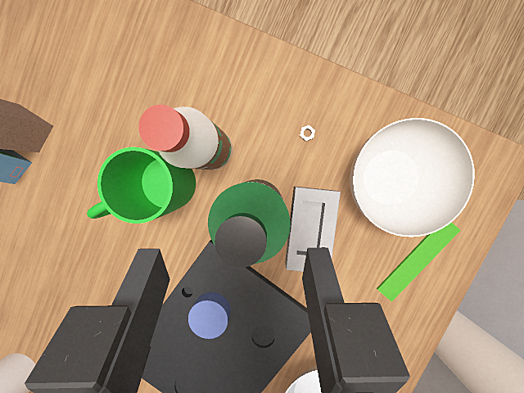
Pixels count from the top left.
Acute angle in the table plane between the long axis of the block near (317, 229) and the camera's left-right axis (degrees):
84
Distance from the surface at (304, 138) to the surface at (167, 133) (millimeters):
179
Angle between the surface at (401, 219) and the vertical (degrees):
39
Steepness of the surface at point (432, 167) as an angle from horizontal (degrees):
46
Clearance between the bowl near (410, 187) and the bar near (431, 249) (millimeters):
37
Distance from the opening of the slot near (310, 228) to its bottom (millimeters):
16
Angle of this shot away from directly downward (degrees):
5
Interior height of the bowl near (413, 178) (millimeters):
48
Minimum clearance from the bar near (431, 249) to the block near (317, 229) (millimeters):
70
